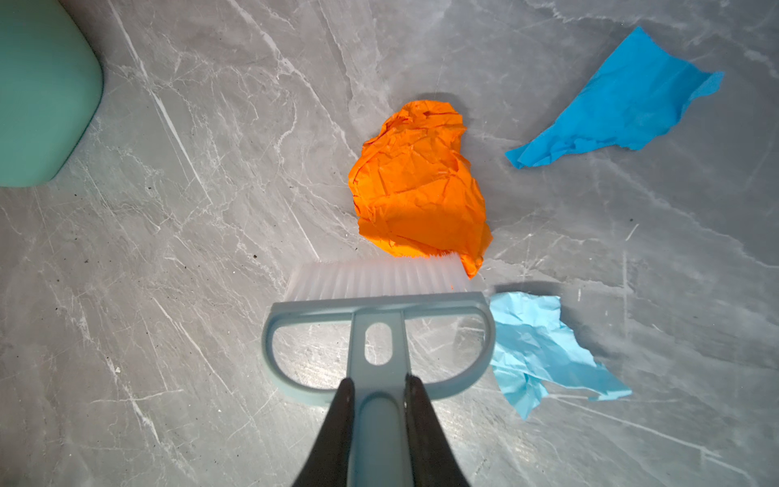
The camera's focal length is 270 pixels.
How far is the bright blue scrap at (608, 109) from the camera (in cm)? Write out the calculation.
Physical size ≈ 4.9 cm
Endpoints: (586, 85), (644, 146)
Size in pixels = √((644 - 586)² + (146 - 85)²) = 84 px
Distance from the camera = focal length × physical size / size in pixels = 270 × 4.9 / 84 = 15.8 cm
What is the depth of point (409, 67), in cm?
20.7
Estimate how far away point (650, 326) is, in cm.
16.6
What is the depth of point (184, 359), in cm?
26.5
